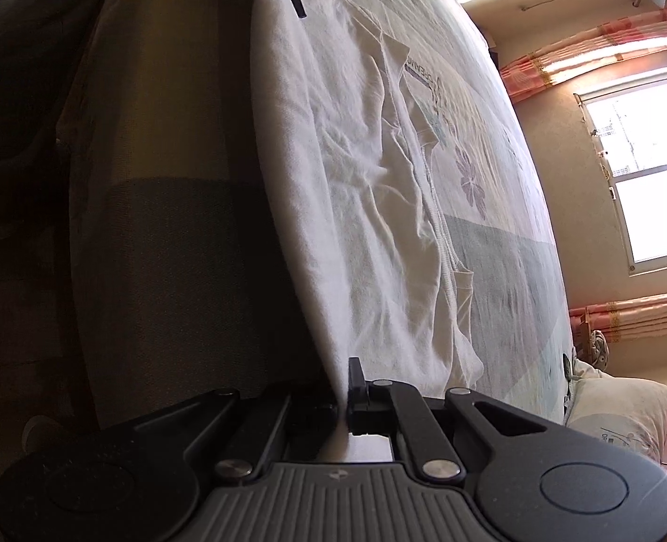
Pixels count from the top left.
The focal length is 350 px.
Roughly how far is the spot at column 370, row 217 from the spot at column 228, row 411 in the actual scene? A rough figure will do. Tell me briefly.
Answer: 14 cm
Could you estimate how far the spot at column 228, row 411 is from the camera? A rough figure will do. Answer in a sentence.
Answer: That's 8 cm.
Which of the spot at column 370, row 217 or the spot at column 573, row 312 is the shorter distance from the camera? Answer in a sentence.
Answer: The spot at column 370, row 217 is in front.
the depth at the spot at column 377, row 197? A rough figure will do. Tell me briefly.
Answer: Looks like 21 cm.
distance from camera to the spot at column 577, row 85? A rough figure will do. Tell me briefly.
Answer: 191 cm.
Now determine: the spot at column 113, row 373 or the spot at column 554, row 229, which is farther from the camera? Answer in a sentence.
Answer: The spot at column 554, row 229 is more distant.
